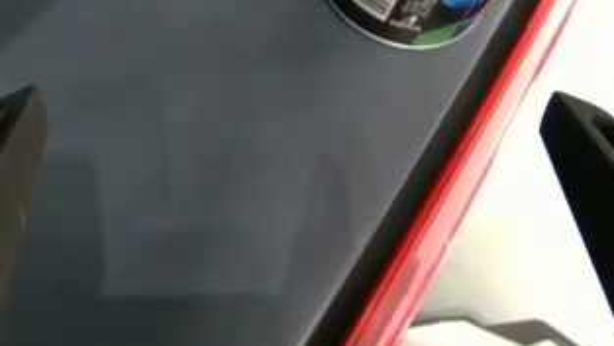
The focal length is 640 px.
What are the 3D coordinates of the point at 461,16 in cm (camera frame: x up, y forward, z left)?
(5.4, 22.6, -5.3)

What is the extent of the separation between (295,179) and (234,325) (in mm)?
50

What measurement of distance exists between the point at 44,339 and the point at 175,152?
0.067m

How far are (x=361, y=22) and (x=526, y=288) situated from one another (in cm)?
90.9

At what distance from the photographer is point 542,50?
0.264 m

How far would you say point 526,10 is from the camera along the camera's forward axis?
26.1cm

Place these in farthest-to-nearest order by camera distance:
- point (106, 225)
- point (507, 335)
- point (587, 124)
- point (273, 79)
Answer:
1. point (507, 335)
2. point (273, 79)
3. point (106, 225)
4. point (587, 124)

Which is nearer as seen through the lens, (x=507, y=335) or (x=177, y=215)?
(x=177, y=215)

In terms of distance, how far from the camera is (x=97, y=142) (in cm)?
19.9

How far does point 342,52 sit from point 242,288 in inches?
3.65

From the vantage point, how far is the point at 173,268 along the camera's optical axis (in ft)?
0.620

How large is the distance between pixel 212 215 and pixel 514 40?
0.140 metres

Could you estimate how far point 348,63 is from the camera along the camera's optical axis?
23.0 cm

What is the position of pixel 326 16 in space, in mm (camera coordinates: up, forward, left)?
(57, 237, -7)

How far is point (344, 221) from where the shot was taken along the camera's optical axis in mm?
205

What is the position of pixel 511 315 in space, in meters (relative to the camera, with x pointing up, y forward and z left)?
(-0.217, 1.027, -0.309)

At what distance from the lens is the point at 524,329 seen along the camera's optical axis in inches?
40.28

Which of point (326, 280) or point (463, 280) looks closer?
point (326, 280)

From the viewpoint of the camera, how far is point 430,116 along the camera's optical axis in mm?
227

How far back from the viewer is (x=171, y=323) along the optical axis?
0.600 feet

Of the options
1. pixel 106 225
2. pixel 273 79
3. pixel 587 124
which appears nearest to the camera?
pixel 587 124

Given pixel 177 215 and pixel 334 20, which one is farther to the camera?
pixel 334 20

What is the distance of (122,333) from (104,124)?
0.066m
